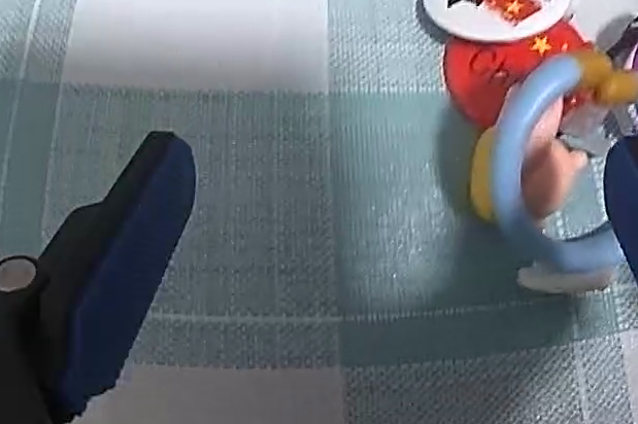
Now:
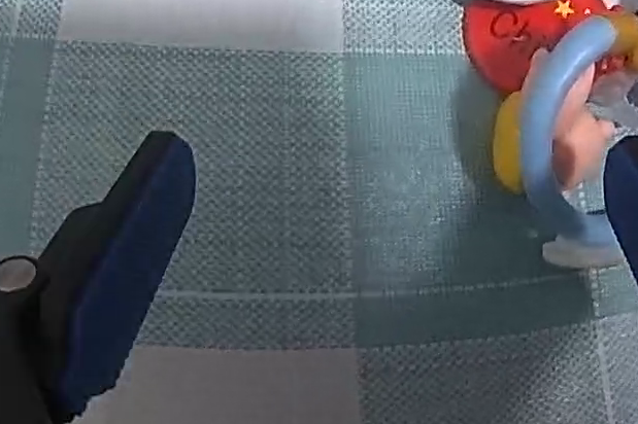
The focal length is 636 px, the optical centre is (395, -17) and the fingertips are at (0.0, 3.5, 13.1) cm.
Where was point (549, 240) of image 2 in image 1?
[525, 265]
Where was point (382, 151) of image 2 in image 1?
[365, 184]
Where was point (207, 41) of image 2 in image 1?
[201, 83]
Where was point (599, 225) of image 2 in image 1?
[576, 251]
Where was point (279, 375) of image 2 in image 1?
[269, 393]
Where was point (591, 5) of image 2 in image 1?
[567, 40]
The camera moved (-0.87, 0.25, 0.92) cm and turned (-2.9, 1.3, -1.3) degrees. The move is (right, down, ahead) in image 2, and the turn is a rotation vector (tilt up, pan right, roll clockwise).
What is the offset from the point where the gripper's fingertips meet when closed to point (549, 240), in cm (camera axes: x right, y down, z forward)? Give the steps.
Match in image 1: (525, 265)
Lens distortion: significant, but it mostly cancels in the depth
Without the rotation = (525, 265) rotated by (2.9, -1.3, 1.3) degrees = (502, 229)
Parallax in x = 502 - 549 = -47 px
Pixels from centre = 502 - 395 = 107 px
Depth = (focal length * move right - pixels from centre * move ahead) / parallax = (636 * (-0.87) - 107 * 0.92) / (-47) = (-553.32 - 98.44) / (-47) = -651.76 / (-47) = 13.9 cm
Right of the camera ~ 3.6 cm
Down from the camera ~ 6.1 cm
Offset = (right, down, depth) - fingertips = (3.6, 6.1, 13.9) - (0.0, 3.5, 13.1) = (3.6, 2.6, 0.8) cm
Is that point where the fingertips would close? no
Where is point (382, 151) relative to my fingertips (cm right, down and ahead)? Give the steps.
Match in image 1: (365, 184)
Lens distortion: small
Without the rotation = (365, 184) rotated by (2.9, -1.3, 1.3) degrees = (347, 148)
Parallax in x = 347 - 382 = -35 px
Pixels from centre = 347 - 395 = -48 px
Depth = (focal length * move right - pixels from centre * move ahead) / parallax = (636 * (-0.87) - (-48) * 0.92) / (-35) = (-553.32 - (-44.16)) / (-35) = -509.16 / (-35) = 14.5 cm
Right of the camera = (x - centre x) * depth / focal length = (382 - 395) * 14.5 / 636 = -0.3 cm
Down from the camera = (y - centre y) * depth / focal length = (151 - (-17)) * 14.5 / 636 = 3.8 cm
Offset = (right, down, depth) - fingertips = (-0.3, 3.8, 14.5) - (0.0, 3.5, 13.1) = (-0.3, 0.3, 1.4) cm
Is that point where the fingertips would close? maybe
